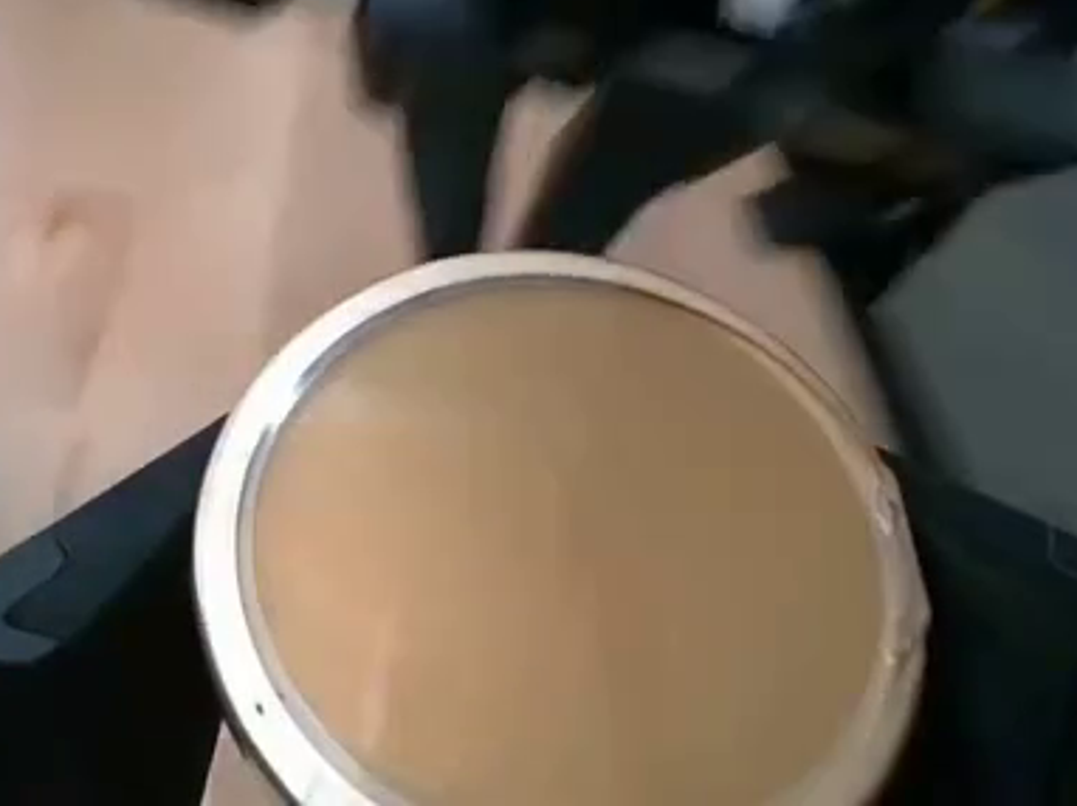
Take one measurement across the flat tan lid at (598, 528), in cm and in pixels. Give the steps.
True span ≈ 6.1 cm
Opposite edges: (195, 528), (909, 528)
Apparent span = 909 − 195 = 714 px
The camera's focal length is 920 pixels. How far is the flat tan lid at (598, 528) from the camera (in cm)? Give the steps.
Distance = focal length × true span ÷ apparent span = 920 × 6.1 ÷ 714 = 7.9 cm
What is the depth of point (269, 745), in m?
0.07
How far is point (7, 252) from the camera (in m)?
0.29
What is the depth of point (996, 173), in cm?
16.2
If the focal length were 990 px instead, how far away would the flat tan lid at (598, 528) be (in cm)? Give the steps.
Distance = focal length × true span ÷ apparent span = 990 × 6.1 ÷ 714 = 8.5 cm
